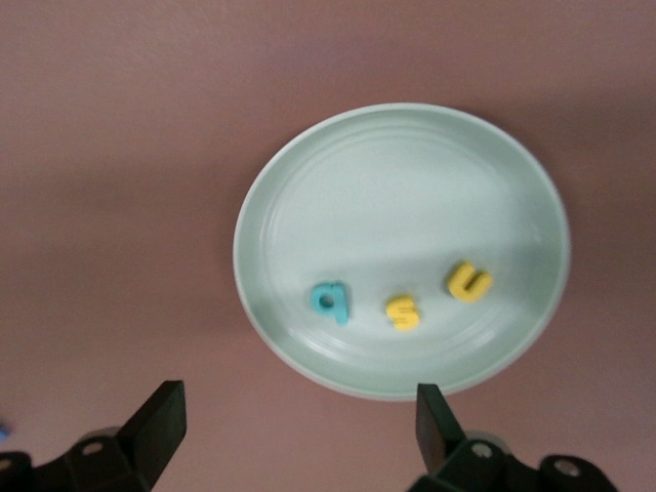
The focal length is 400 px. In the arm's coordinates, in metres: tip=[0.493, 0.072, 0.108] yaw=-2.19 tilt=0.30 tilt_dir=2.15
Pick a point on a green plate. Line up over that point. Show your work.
Green plate: pixel (400, 185)
Where the gripper would land: (331, 270)
Gap right in the picture: about 0.042 m
Gap up in the picture: about 0.060 m
Picture right, in the arm's axes = (cos(yaw), sin(yaw)) = (cos(-2.19), sin(-2.19)) = (-0.580, -0.814)
Picture up, in the arm's axes = (-sin(yaw), cos(yaw)) = (0.814, -0.580)
Move = gap right * picture right + gap up * picture up = 0.042 * (-0.580, -0.814) + 0.060 * (0.814, -0.580) = (0.024, -0.069) m
Target = tip + move = (0.493, 0.072) + (0.024, -0.069) = (0.517, 0.003) m
Length of the move = sqrt(0.024^2 + (-0.069)^2) = 0.073 m
Lined up to begin with (within 0.02 m)? 0.073 >= 0.02, so no
